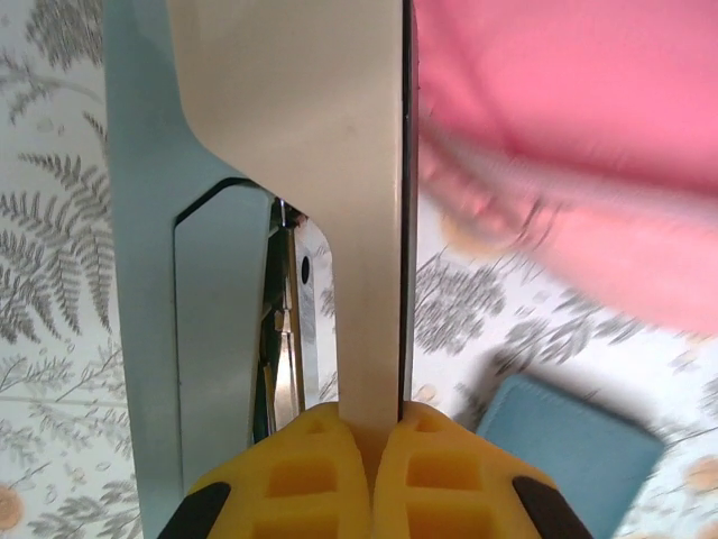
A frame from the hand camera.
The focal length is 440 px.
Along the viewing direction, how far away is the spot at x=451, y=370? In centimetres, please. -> Roughly 21.2 centimetres.
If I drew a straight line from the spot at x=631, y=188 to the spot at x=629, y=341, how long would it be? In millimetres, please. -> Around 70 millimetres, point to point.
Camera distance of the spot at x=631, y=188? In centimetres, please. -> Around 19.2 centimetres.
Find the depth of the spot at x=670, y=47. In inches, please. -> I'd estimate 7.1 inches.
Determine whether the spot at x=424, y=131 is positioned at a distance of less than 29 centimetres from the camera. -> Yes.
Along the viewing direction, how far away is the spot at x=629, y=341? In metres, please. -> It's roughly 0.201 metres from the lens.
